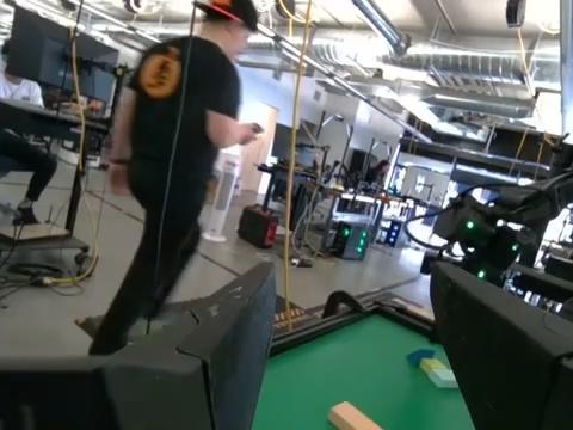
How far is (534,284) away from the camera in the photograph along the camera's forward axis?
1071mm

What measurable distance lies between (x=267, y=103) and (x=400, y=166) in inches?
78.11

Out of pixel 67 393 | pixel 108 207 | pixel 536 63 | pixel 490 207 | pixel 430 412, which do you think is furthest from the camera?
pixel 108 207

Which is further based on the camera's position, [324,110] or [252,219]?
[324,110]

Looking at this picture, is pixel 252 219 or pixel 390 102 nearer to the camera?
pixel 252 219

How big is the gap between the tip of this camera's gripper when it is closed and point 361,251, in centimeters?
474.4

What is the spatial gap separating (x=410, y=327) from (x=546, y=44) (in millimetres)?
3717

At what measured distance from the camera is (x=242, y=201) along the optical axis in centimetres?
520.9

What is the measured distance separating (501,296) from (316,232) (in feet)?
15.00

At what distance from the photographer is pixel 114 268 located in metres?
2.83

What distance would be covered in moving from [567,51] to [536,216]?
2.70 metres

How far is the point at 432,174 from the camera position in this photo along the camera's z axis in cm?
469.3

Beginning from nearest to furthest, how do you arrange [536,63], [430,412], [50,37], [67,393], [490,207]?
[67,393], [430,412], [490,207], [50,37], [536,63]

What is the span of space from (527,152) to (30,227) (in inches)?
186.85

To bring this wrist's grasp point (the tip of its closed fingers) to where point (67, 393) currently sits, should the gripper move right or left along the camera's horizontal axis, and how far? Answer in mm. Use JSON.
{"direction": "left", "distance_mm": 39}

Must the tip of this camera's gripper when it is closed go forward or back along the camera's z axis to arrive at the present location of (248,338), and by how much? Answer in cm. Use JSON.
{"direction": "back", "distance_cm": 2.9}

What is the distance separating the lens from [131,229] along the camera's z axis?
383.0cm

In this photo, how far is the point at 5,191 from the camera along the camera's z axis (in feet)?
10.82

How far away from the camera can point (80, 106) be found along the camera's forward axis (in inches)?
102.40

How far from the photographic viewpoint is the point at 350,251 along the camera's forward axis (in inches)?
186.32

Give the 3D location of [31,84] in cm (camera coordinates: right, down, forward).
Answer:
(-155.6, -80.1, 249.6)

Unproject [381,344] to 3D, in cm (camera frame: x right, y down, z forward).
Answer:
(16.5, 22.5, 65.7)

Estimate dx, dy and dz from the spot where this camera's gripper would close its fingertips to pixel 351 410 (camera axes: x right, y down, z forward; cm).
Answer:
(5.4, 19.9, 31.7)

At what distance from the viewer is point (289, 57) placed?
5.25m

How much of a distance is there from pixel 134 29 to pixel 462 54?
4.20 metres

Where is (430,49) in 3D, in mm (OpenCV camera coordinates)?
(1484, -1704, 3875)

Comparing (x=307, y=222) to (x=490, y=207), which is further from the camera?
(x=307, y=222)
